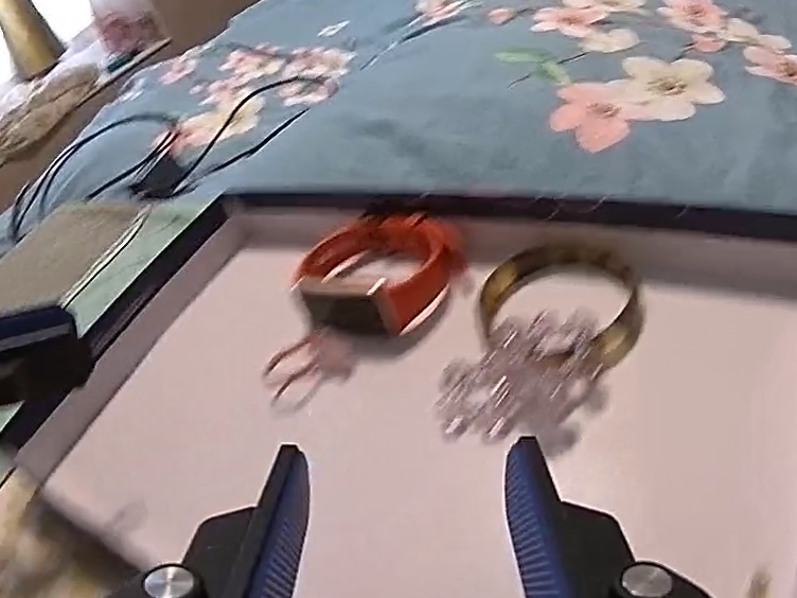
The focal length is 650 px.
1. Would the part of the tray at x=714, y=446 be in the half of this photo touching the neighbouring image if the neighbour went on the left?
no
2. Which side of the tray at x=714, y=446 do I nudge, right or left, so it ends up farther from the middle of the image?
left
